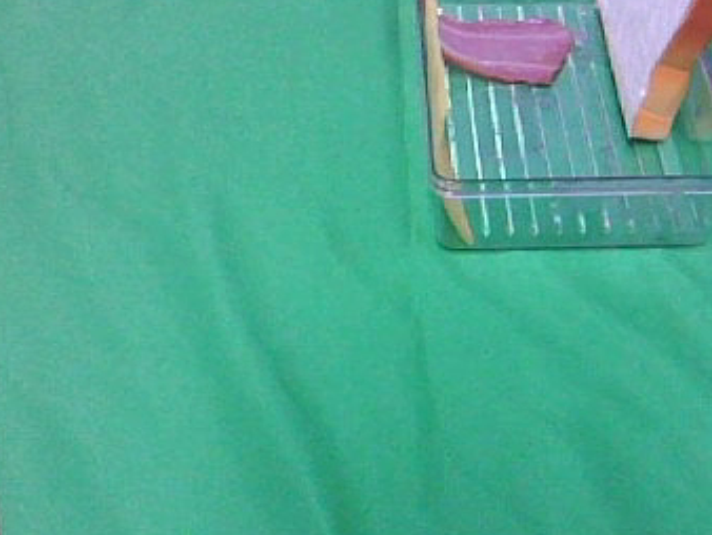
> How far is the spot at (371, 517) from where the picture was taken?
[1] 1816 mm
[2] 380 mm
[3] 830 mm
[4] 173 mm
2
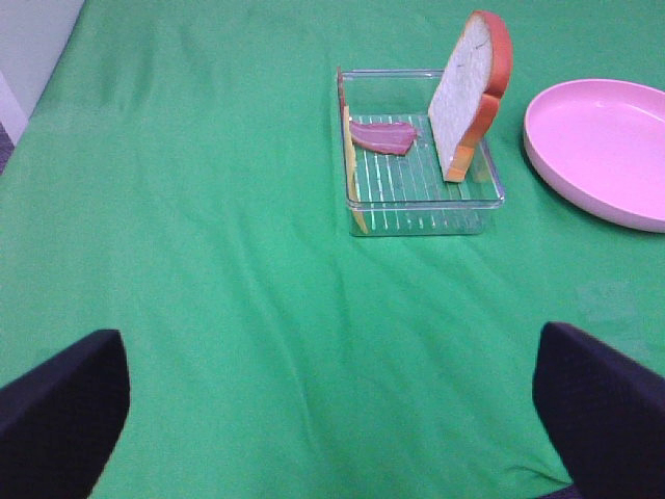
> How far is the spot at (386, 119) from where the picture was taken?
[1] 258 mm
[2] 565 mm
[3] 1239 mm
2
